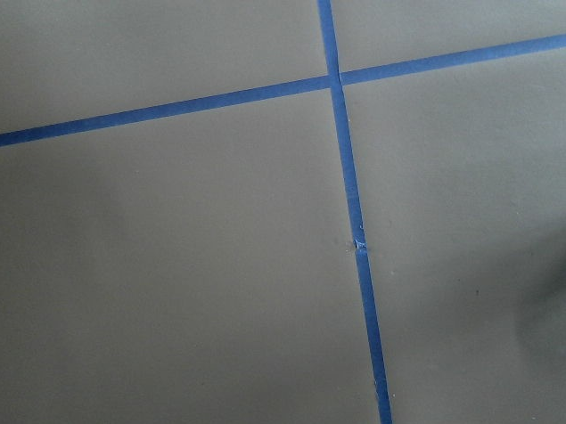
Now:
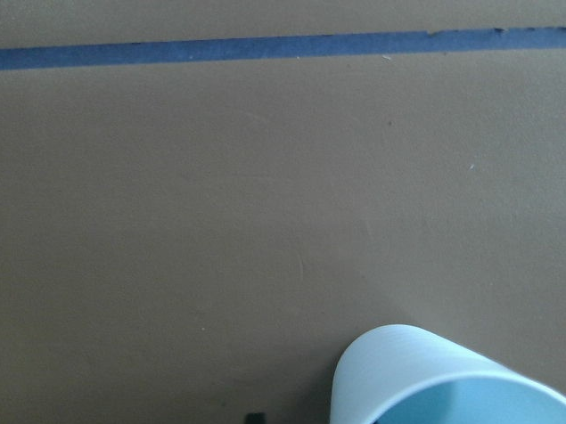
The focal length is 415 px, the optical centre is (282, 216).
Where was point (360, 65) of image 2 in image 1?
out of view
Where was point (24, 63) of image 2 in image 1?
[393, 71]
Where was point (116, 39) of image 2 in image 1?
[447, 49]
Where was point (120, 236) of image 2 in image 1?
[462, 166]
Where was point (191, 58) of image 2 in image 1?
[493, 55]
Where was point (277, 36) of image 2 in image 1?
[544, 35]
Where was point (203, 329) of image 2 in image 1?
[515, 213]
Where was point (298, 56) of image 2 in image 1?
[557, 45]
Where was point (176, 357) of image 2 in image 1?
[501, 231]
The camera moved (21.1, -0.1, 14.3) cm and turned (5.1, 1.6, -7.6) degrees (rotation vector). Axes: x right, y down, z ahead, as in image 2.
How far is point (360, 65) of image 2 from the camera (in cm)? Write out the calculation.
In image 1: out of view, so can't triangulate
Estimated depth: about 19.1 cm
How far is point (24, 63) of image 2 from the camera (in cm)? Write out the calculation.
In image 1: (393, 71)
Lens distortion: small
Without the rotation = (393, 71) rotated by (-5.1, -1.6, 7.6) degrees = (393, 127)
Disparity in x = 393 - 24 = 369 px
Pixels from centre = 393 - 282 = 111 px
Depth = (focal length * move right - pixels from centre * move ahead) / disparity = (415 * 21.1 - 111 * 14.3) / 369 = (8756.5 - 1587.3) / 369 = 7169.2 / 369 = 19.4 cm
